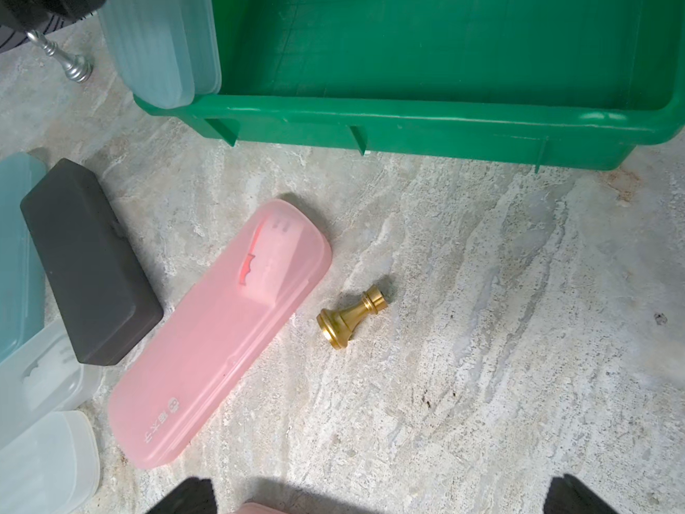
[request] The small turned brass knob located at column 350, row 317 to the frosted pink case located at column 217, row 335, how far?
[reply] 103 millimeters
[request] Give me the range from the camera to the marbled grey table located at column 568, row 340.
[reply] 210 millimeters
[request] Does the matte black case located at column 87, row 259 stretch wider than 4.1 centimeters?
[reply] yep
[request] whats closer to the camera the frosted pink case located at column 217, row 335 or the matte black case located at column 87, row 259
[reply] the frosted pink case
